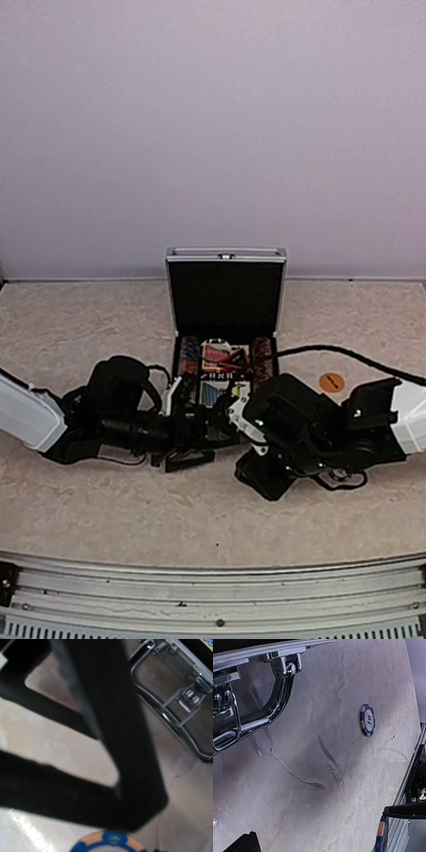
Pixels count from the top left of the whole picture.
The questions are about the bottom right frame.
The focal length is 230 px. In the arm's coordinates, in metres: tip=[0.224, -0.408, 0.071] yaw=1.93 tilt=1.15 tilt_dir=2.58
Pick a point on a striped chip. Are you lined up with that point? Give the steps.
Striped chip: at (377, 843)
Where the gripper would land if lowered straight down: (253, 824)
Offset right in the picture ≈ 0.034 m
Offset up in the picture ≈ -0.009 m
Picture right, in the arm's axes = (cos(yaw), sin(yaw)) = (cos(1.93), sin(1.93)) = (-0.352, 0.936)
Picture up, in the arm's axes = (-sin(yaw), cos(yaw)) = (-0.936, -0.352)
Move = offset right × picture right + offset up × picture up = 0.034 × (-0.352, 0.936) + (-0.009) × (-0.936, -0.352) = (-0.004, 0.035) m
Goal = tip + move = (0.224, -0.408) + (-0.004, 0.035) = (0.220, -0.373) m
Distance to move = √((-0.004)² + 0.035²) = 0.035 m
Lined up (within 0.02 m)? 0.035 ≥ 0.02, so no
